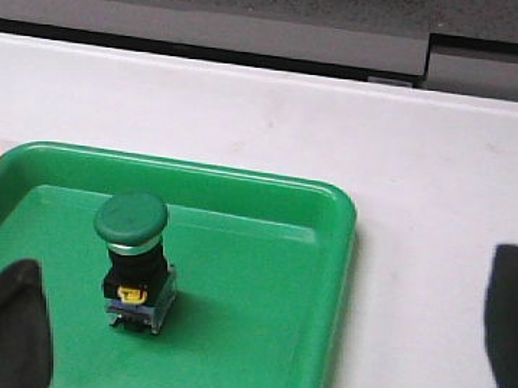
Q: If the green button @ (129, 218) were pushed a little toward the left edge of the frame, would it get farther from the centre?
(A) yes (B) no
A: A
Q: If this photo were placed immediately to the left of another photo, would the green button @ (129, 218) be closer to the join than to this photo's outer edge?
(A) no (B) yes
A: A
